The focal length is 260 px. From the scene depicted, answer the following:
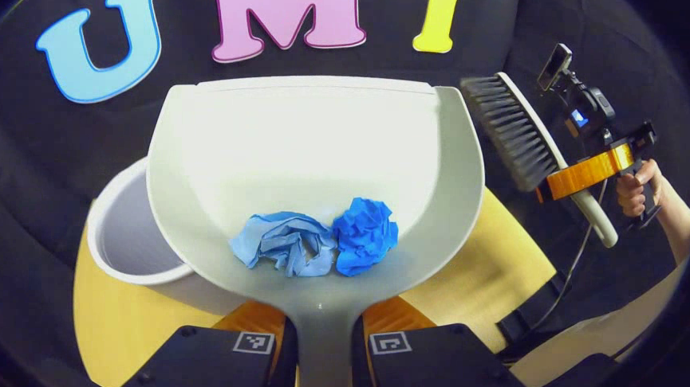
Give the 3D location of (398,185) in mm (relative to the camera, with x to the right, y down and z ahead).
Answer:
(33, -6, 155)

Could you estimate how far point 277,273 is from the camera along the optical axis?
12.8cm

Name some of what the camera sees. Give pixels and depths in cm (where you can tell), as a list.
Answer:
- dark blue wad (364,236)
- grey dustpan (314,150): 14.8 cm
- table (131,325)
- pale blue paper wad (288,252): 13.2 cm
- broom (513,134)
- white garbage bin (131,245)

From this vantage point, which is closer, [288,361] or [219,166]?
[288,361]

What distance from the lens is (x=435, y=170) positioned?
15.9 cm

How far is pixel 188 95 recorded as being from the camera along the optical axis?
0.429 feet

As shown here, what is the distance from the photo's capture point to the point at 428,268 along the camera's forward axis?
119mm

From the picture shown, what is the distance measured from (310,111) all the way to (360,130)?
0.107 feet

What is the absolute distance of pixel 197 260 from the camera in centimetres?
10.6

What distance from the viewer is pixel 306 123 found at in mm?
146

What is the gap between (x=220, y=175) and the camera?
141 mm

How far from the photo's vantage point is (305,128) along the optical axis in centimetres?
14.6

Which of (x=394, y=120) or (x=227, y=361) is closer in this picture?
(x=227, y=361)

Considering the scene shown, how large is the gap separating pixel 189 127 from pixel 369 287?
0.15 metres

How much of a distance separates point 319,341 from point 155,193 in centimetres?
11.6

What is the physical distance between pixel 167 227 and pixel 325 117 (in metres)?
0.11

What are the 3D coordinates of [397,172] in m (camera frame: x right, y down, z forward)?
(0.033, -0.015, 0.155)

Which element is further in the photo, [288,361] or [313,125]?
[313,125]
